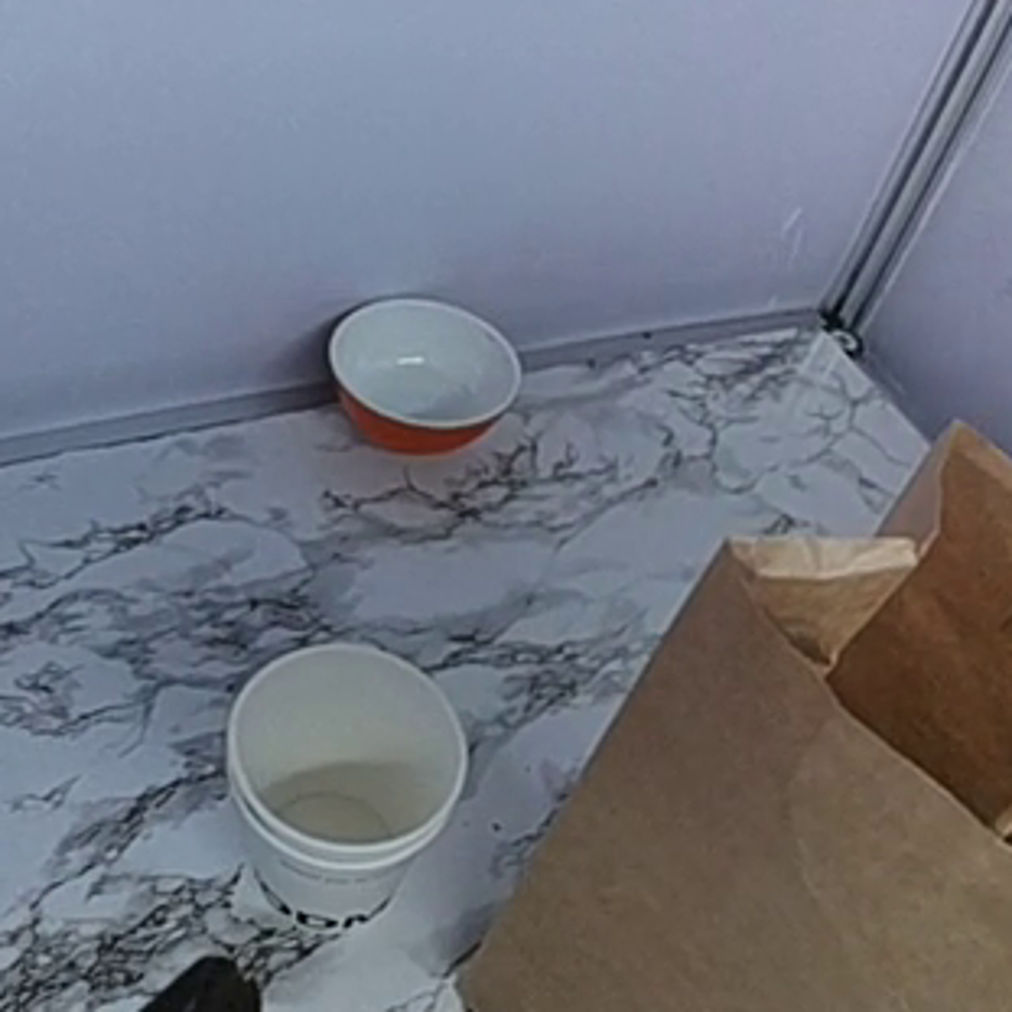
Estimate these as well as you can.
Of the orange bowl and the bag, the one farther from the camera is the orange bowl.
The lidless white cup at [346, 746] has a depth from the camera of 426 mm.
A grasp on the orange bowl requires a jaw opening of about 112 mm.
